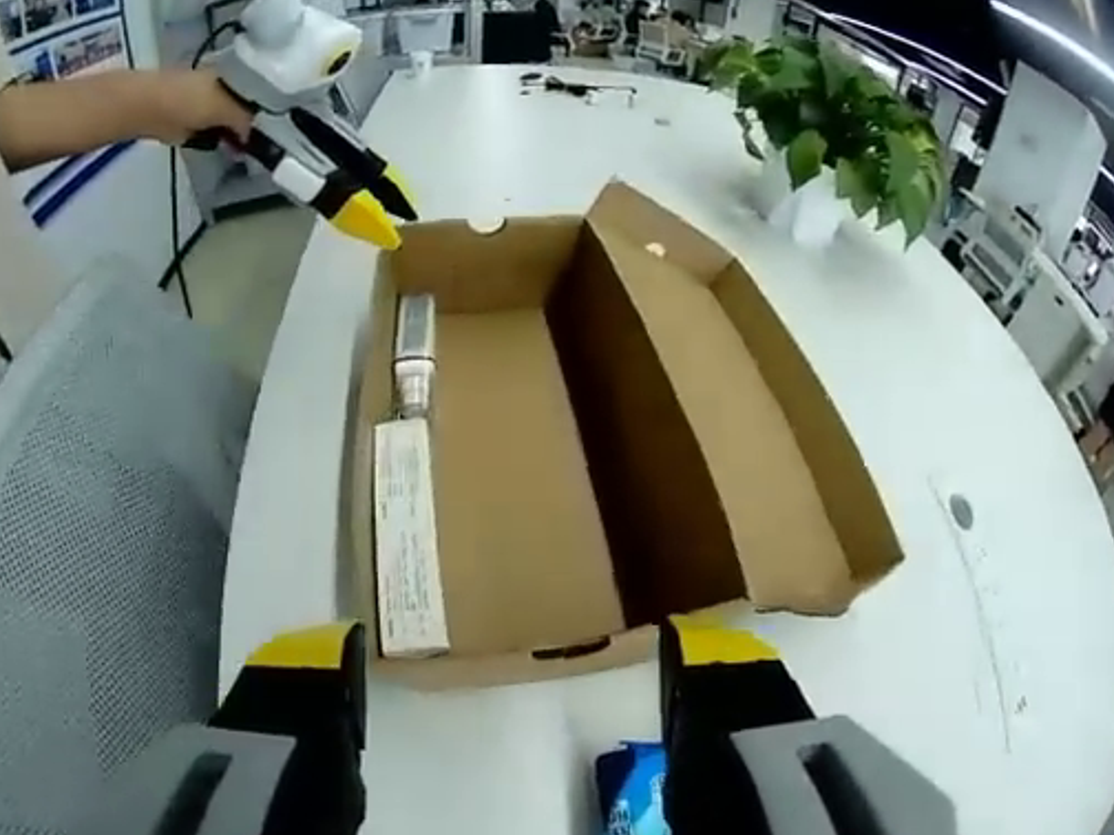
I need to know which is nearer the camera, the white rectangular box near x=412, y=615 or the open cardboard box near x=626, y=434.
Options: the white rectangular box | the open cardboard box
the white rectangular box
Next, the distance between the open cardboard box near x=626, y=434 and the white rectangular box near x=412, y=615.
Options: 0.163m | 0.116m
0.163m
